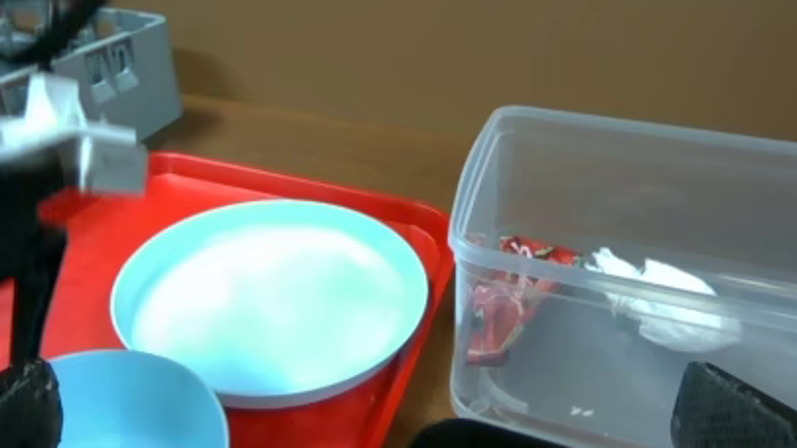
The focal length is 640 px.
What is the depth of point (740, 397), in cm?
8.0
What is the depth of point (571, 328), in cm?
27.4
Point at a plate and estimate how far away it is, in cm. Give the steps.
Pixel: (275, 293)
Edge pixels: (111, 303), (425, 303)
Size in pixels = 425 - 111 = 314 px
Actual size ≈ 18.1 cm
Distance = focal length · actual size / size in pixels = 640 · 18.1 / 314 = 36.9 cm
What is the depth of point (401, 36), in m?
0.614
